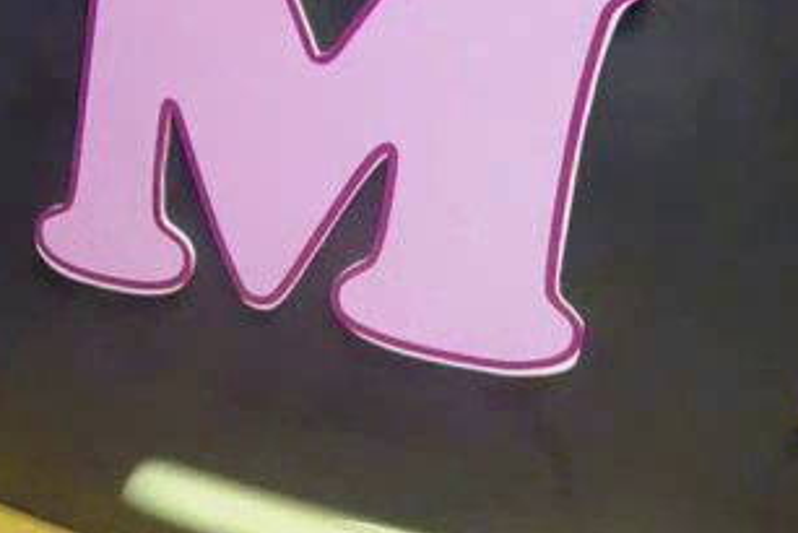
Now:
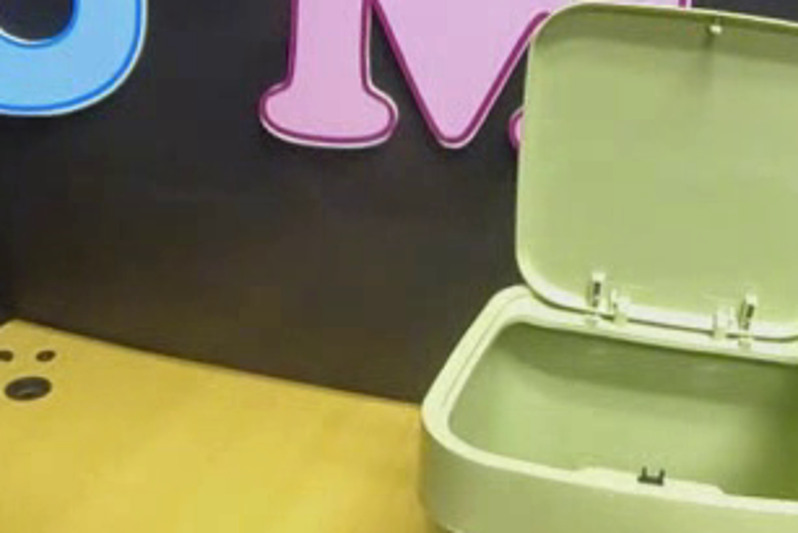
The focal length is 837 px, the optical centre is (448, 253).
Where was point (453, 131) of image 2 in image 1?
[261, 288]
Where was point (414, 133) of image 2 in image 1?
[215, 285]
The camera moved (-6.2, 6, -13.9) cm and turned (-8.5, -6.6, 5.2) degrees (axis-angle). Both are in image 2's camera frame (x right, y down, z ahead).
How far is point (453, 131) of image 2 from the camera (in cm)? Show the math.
Same point in image 1: (261, 288)
Lens distortion: too large to triangulate
Depth by eye ≈ 64.0 cm
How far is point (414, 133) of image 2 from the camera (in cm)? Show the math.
Same point in image 1: (215, 285)
Lens distortion: too large to triangulate
Depth by eye ≈ 64.9 cm
